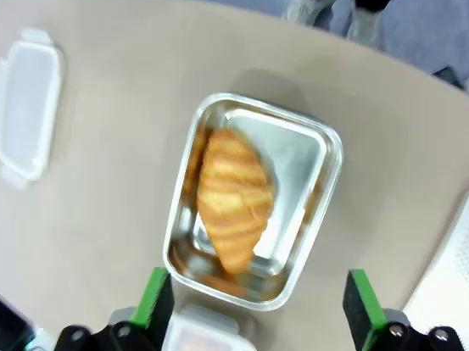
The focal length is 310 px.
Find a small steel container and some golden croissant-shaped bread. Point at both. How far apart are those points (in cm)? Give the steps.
Small steel container: at (300, 153), depth: about 29.1 cm
Golden croissant-shaped bread: at (235, 196), depth: about 26.6 cm
Difference in the image plane: about 7.2 cm
Depth difference = 29.1 - 26.6 = 2.5 cm
Distance = sqrt(difference in the image plane^2 + depth difference^2) = sqrt(7.2^2 + 2.5^2) = 7.6 cm
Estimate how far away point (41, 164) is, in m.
0.34
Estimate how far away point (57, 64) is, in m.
0.30
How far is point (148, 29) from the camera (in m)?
0.28
